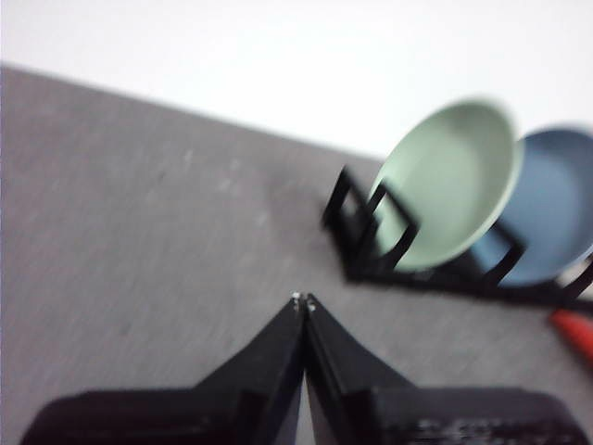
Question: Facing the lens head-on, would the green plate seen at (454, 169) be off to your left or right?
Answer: left

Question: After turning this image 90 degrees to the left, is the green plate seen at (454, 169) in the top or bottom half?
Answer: top

